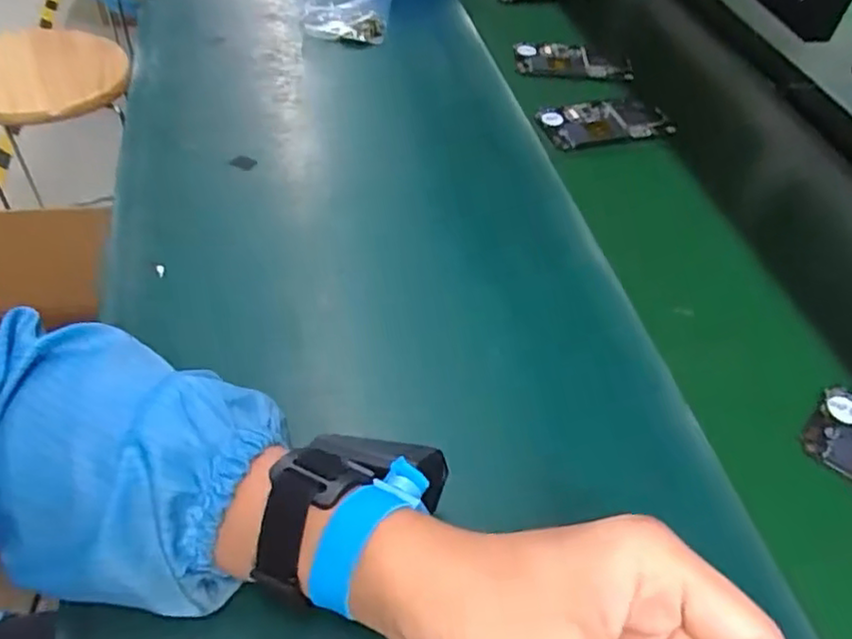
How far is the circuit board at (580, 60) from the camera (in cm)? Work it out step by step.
Opposite edges: (513, 56), (627, 66)
Real size ≈ 12.1 cm
Size in pixels = √((627 − 513)² + (66 − 56)²) = 114 px
Focal length ≈ 660 px
Depth = focal length × real size ÷ size in pixels = 660 × 12.1 ÷ 114 = 70.1 cm
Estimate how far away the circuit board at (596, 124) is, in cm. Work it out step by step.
Opposite edges: (542, 131), (663, 113)
Real size ≈ 11.5 cm
Size in pixels = √((663 − 542)² + (131 − 113)²) = 122 px
Depth = focal length × real size ÷ size in pixels = 660 × 11.5 ÷ 122 = 62.2 cm
